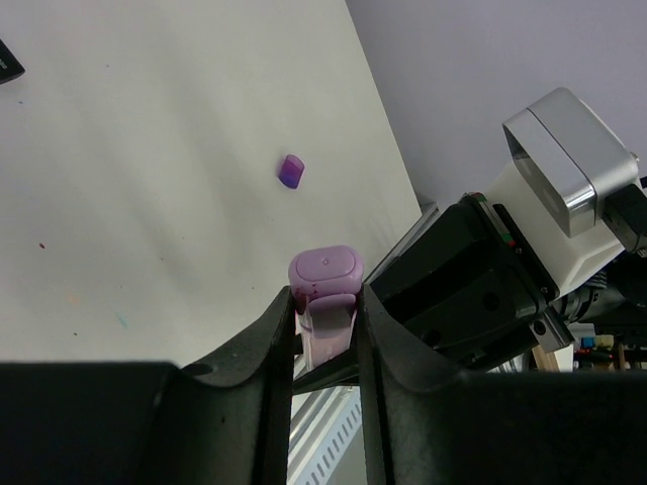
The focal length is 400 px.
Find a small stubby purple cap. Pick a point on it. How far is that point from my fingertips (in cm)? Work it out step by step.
Where the fingertips would meet: at (324, 293), depth ≈ 14.9 cm
Small stubby purple cap: at (293, 167), depth ≈ 44.5 cm
Ahead = object depth − fingertip depth = 44.5 − 14.9 = 29.6 cm
Right of the fingertips ≈ -3.8 cm
Down from the fingertips ≈ -10.5 cm
Total distance = √(ahead² + right² + down²) = √(29.6² + (-3.8)² + (-10.5)²) = 31.6 cm
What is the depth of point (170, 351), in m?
0.313
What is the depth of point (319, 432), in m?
0.428
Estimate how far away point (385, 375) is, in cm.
7.1
